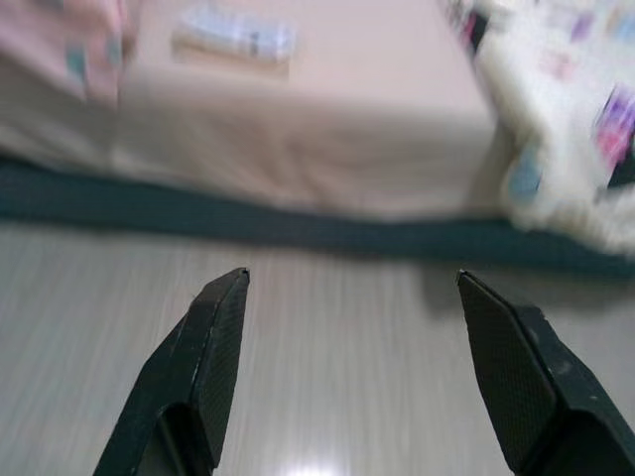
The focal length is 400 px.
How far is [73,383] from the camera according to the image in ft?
2.346

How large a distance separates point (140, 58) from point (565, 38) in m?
0.873

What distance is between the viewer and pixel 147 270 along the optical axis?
0.892 meters

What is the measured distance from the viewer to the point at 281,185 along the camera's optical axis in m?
0.786

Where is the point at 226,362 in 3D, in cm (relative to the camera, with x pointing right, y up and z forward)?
(-1.9, -2.7, 8.7)

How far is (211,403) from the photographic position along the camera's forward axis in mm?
75

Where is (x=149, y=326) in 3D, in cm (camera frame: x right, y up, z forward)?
(-33.3, -18.0, 80.6)

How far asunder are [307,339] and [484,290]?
2.547 ft

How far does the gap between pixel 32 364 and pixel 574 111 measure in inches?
40.26

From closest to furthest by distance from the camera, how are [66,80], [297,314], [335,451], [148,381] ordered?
[148,381] < [66,80] < [335,451] < [297,314]

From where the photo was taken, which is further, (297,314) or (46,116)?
(297,314)

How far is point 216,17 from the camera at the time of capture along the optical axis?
0.752 meters

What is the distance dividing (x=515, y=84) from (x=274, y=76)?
409 millimetres

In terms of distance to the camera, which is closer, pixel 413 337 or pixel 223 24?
pixel 223 24

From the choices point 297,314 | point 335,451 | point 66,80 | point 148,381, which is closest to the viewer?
point 148,381

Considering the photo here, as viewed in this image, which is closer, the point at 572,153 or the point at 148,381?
the point at 148,381

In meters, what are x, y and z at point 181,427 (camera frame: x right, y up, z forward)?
(-0.023, -0.032, 0.068)

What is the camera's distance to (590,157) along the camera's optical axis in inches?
25.29

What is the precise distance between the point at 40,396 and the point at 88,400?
0.261ft

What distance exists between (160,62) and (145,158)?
0.171 m

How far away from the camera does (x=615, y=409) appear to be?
2.52 inches

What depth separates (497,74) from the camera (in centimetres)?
72.7

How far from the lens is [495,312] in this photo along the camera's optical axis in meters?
0.091
